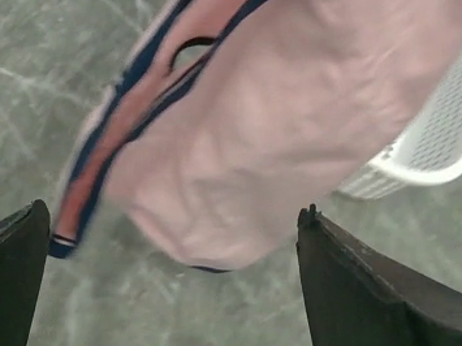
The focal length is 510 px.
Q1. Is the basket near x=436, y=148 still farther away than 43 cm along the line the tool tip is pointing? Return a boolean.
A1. false

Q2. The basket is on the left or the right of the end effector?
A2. right

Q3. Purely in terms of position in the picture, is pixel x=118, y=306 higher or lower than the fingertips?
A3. lower

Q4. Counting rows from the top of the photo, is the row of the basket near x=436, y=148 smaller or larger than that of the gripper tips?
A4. smaller

